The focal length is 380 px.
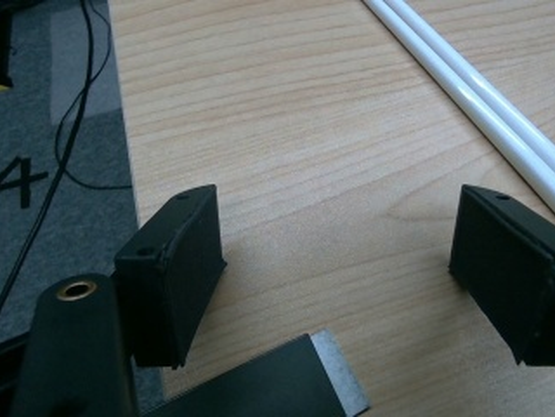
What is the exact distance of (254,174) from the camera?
4.83 inches

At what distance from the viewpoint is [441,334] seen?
0.095 meters

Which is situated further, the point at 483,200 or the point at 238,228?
the point at 238,228

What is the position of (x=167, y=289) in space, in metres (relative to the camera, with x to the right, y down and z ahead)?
(-0.019, 0.014, 0.067)

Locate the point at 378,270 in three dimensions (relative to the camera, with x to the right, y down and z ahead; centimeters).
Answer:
(2.9, 1.8, 10.5)

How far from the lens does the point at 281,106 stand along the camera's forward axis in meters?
0.135

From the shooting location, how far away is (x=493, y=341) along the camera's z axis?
0.094 meters

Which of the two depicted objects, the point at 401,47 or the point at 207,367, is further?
the point at 401,47

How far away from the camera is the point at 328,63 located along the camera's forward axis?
5.68 inches

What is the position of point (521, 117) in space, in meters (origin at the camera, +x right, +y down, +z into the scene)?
(0.084, -0.031, 0.122)

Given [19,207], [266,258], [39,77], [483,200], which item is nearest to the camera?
[483,200]

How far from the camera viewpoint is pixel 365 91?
13.7 centimetres

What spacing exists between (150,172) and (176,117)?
0.024 meters

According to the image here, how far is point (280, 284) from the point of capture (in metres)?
0.105

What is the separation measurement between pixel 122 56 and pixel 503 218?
146 millimetres

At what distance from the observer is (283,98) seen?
0.137 meters

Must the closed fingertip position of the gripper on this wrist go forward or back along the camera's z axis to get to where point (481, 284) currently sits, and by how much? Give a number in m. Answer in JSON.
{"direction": "back", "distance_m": 0.034}

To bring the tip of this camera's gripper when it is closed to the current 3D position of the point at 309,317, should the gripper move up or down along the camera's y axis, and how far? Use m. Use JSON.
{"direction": "down", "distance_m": 0.021}

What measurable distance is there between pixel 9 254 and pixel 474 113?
0.927 metres

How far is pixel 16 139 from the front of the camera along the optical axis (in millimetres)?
946

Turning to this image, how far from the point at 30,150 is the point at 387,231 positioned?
103.0 cm

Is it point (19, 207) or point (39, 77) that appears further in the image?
point (39, 77)

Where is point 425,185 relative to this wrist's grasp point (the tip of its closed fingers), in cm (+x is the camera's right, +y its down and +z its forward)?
(2.8, -1.5, 0.5)

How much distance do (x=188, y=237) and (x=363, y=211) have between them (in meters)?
0.059

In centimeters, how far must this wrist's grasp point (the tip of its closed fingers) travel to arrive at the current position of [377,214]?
1.3

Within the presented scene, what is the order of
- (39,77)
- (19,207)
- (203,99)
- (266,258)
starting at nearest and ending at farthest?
(266,258) → (203,99) → (19,207) → (39,77)

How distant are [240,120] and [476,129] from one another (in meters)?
0.083
